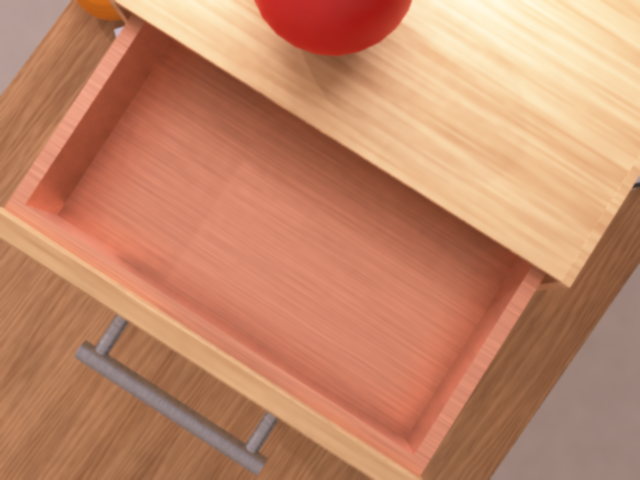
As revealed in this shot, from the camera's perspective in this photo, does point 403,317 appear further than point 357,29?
Yes

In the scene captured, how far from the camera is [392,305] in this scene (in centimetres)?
55.2

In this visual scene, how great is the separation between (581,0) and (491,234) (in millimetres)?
124

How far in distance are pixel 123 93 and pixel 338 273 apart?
0.512 ft

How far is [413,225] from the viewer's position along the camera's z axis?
554mm

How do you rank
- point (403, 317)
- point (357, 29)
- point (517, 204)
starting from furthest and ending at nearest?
point (403, 317) > point (517, 204) > point (357, 29)

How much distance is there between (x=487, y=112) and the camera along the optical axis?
0.48 m

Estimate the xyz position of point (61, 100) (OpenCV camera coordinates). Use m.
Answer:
(-0.239, -0.129, 0.904)

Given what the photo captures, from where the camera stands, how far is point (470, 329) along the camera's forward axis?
550 millimetres

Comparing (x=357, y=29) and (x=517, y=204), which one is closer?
(x=357, y=29)

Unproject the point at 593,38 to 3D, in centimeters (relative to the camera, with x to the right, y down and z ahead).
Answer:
(13.5, -9.9, 48.0)

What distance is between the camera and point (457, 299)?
1.809ft

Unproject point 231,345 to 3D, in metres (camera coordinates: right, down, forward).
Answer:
(-0.045, 0.053, 0.492)

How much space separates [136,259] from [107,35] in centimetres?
41.7

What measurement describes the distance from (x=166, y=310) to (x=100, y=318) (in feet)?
1.36

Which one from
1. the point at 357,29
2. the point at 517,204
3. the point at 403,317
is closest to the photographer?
the point at 357,29

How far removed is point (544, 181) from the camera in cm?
47.6

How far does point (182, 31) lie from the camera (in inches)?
19.01

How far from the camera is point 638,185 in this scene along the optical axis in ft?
2.82

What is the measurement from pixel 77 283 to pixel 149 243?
7.9 centimetres

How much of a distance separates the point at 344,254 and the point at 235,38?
14.1 centimetres

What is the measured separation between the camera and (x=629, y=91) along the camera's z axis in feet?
1.57

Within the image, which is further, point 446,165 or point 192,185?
point 192,185
